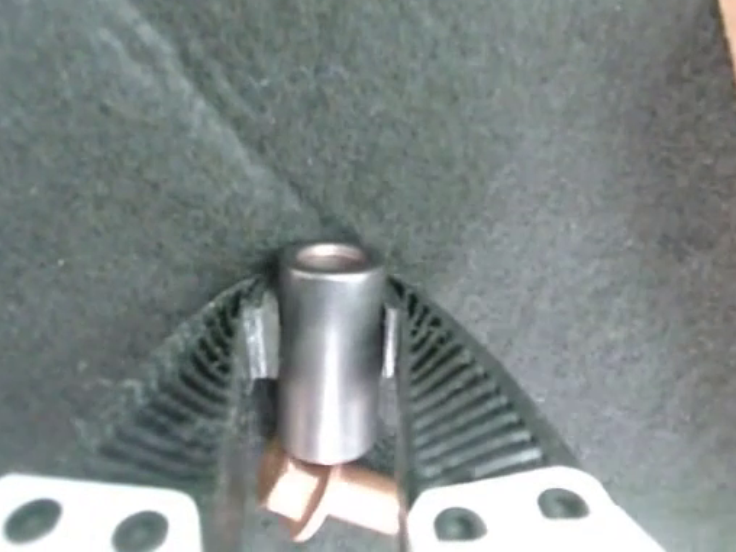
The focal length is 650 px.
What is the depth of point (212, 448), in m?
0.088
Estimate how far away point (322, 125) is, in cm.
13.8
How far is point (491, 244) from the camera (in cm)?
15.3
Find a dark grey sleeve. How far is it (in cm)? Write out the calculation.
Position in the image: (331, 351)
Opposite edges: (332, 242), (332, 464)
Span in the image = 464 − 242 = 222 px
Actual span ≈ 4.2 cm
Distance from the camera = focal length × actual span ÷ span in the image = 650 × 4.2 ÷ 222 = 12.3 cm
